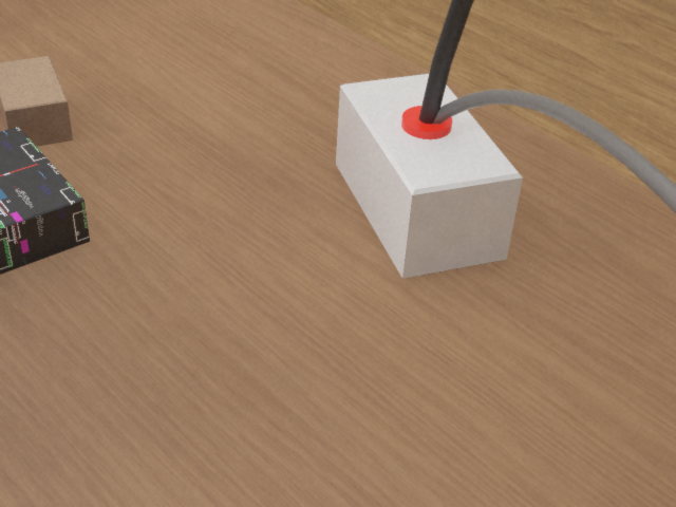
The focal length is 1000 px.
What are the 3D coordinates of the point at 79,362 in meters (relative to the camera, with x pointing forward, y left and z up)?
(0.494, 0.127, -0.054)

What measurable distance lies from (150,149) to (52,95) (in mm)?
69

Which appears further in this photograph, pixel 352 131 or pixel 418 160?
pixel 352 131

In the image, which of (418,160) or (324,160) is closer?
(418,160)

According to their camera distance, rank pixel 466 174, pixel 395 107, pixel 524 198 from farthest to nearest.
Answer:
pixel 524 198 → pixel 395 107 → pixel 466 174

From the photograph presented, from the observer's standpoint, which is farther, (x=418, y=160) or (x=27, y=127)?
(x=27, y=127)

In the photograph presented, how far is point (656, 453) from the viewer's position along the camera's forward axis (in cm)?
46.6

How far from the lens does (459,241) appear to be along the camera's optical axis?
21.63 inches

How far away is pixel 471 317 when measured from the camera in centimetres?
53.4

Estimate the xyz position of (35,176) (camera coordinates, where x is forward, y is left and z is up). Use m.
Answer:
(0.562, 0.169, 0.043)

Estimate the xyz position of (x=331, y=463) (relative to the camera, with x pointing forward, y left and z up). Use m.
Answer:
(0.453, 0.003, -0.095)

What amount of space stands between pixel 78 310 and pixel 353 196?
182mm

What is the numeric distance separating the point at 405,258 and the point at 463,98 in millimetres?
91

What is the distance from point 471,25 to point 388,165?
1.910m

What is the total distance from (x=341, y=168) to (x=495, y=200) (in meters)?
0.123

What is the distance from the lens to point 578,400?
49.0cm

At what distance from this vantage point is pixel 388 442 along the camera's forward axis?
464mm

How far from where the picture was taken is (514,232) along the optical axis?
0.594 m

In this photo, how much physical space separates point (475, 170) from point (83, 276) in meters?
0.219

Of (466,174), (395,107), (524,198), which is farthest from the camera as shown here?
(524,198)

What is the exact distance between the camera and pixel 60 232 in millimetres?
551

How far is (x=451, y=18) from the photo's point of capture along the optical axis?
50.4cm

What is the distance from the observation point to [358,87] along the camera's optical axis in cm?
59.8
